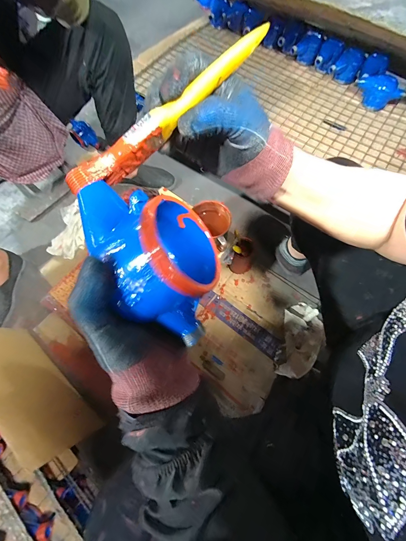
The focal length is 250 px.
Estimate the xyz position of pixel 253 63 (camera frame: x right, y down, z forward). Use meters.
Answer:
(0.205, -0.835, 1.008)

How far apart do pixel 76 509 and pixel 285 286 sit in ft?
2.454

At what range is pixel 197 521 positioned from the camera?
17.8cm

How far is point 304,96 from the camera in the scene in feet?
3.101

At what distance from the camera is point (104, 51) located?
0.628 metres

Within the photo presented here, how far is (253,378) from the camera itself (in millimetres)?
696

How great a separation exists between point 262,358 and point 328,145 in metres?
0.708

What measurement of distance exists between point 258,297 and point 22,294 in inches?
30.43

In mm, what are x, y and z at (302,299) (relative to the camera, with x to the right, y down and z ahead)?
(315, 92, 786)

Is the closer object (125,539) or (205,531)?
(205,531)

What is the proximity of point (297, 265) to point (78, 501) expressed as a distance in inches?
31.03

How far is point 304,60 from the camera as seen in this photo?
98.5 centimetres

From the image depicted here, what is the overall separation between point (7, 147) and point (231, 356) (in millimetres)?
853

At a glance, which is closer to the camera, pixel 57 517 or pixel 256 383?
pixel 57 517

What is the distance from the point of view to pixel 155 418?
0.190 m

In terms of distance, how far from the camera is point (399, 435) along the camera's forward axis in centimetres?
17.6

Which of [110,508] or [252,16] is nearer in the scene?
[110,508]

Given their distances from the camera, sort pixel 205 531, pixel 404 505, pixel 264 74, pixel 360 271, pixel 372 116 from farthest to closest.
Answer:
pixel 264 74 → pixel 372 116 → pixel 360 271 → pixel 205 531 → pixel 404 505

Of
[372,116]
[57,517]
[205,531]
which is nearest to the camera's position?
[205,531]

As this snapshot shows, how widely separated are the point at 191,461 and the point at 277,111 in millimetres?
1045

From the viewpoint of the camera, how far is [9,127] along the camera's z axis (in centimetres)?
67.3

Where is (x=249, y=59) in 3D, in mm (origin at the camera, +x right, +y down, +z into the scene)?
(188, -848, 1007)

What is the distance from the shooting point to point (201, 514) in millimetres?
180
